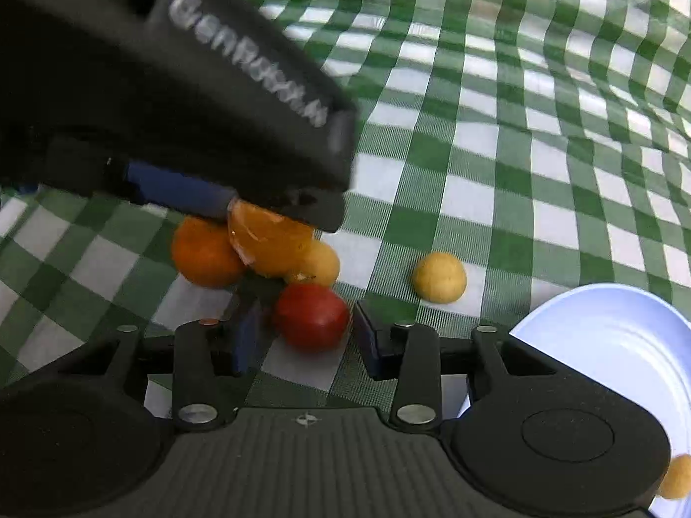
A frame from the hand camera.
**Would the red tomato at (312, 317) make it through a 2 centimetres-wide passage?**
No.

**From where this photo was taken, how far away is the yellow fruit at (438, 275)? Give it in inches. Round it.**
Its depth is about 7 inches.

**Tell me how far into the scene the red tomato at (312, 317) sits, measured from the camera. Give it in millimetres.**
Close to 150 millimetres.

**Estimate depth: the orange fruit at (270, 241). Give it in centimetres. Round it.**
About 15 centimetres from the camera.

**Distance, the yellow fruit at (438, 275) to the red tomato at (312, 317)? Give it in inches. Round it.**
It's about 3 inches.

